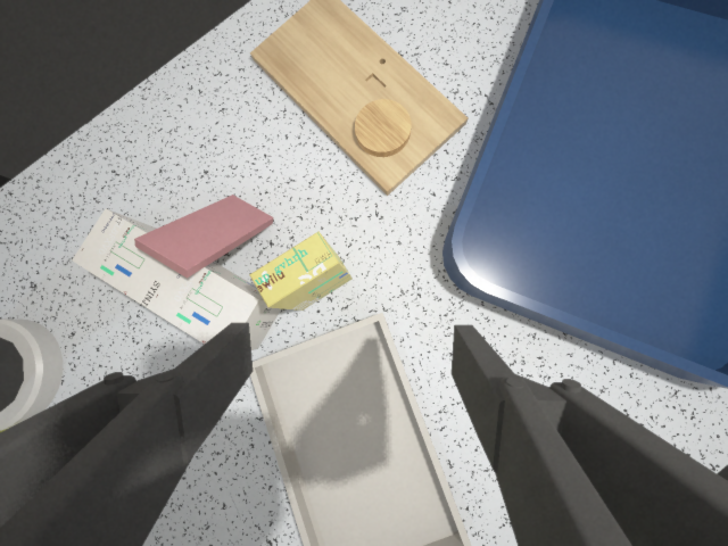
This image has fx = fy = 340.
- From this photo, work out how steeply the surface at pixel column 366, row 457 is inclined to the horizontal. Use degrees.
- 0°
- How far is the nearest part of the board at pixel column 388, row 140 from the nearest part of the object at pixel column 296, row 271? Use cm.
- 6.6 cm
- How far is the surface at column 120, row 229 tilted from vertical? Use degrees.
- 90°
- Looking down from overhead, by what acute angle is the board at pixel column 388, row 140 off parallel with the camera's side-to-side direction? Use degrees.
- 47°
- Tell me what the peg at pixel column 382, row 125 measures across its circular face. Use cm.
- 4.6 cm
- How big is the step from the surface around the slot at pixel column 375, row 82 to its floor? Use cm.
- 0.4 cm
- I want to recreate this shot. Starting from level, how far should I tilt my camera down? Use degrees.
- 82°
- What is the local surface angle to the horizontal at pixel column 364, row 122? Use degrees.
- 0°
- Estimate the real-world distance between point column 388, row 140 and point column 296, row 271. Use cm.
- 14.4 cm
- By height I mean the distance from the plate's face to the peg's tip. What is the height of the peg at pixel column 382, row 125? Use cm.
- 0.9 cm
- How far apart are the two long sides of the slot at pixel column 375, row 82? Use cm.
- 0.9 cm
